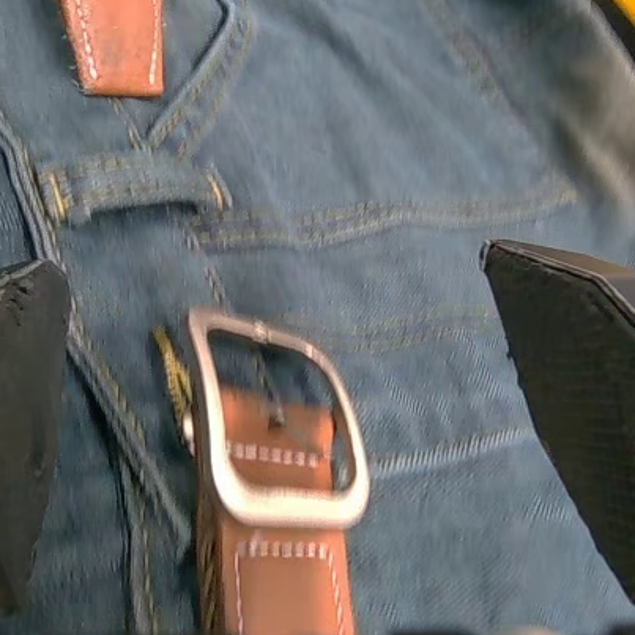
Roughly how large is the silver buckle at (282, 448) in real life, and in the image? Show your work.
Actual size ≈ 4.4 cm
Edge pixels: (270, 327), (290, 524)
Size in the image = √((290 − 270)² + (524 − 327)²) = 198 px
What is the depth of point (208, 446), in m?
0.117
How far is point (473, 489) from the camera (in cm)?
14.9
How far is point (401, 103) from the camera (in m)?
0.244
